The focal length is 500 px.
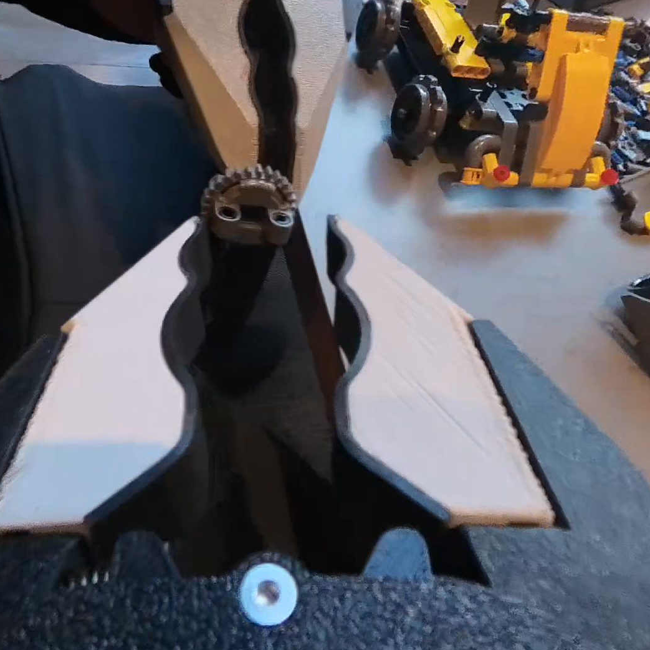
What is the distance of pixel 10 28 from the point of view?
1174mm

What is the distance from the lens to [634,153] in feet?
1.062

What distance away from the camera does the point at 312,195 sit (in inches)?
9.48

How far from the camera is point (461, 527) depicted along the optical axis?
6.8 centimetres

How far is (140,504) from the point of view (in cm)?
6.6

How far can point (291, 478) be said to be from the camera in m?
0.206

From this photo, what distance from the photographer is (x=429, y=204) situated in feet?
0.854

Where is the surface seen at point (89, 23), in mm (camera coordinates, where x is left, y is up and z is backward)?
(133, 170, -251)

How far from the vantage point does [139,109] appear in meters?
0.364

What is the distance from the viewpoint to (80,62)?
3.929ft

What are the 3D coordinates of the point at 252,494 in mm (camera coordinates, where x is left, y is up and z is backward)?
(31, -66, -207)
